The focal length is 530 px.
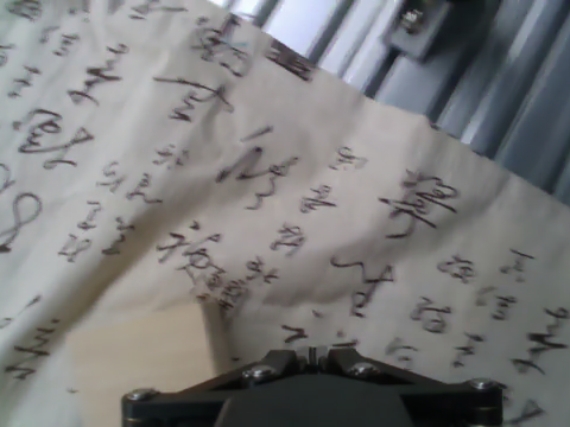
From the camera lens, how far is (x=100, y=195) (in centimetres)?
30.4

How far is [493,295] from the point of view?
0.29 meters

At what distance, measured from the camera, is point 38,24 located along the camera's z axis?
0.32 meters

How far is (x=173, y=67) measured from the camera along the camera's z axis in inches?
12.33

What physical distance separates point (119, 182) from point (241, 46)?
4.12 inches

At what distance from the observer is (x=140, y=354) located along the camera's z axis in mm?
243

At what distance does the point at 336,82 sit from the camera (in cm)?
31.4

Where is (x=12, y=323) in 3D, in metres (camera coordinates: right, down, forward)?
(-0.144, 0.058, 0.296)

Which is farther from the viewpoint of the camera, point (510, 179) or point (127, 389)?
point (510, 179)

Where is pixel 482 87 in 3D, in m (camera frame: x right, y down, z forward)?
(0.119, -0.076, 0.316)

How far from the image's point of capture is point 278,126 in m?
0.31

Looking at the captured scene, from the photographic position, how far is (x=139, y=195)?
0.994ft

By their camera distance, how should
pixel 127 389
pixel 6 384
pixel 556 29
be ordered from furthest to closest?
pixel 556 29 > pixel 6 384 > pixel 127 389

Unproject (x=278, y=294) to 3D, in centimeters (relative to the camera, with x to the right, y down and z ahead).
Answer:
(-0.3, 4.4, 29.4)

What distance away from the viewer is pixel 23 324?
29.6 centimetres

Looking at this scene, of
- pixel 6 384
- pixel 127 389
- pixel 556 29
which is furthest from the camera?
pixel 556 29

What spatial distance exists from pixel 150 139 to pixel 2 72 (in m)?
0.09

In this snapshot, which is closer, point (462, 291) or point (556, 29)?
point (462, 291)

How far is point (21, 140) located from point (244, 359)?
17.5 cm

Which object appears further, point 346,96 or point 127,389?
point 346,96

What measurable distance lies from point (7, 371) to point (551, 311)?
29.5cm

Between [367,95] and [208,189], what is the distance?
0.11 meters

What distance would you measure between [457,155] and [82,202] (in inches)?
8.24
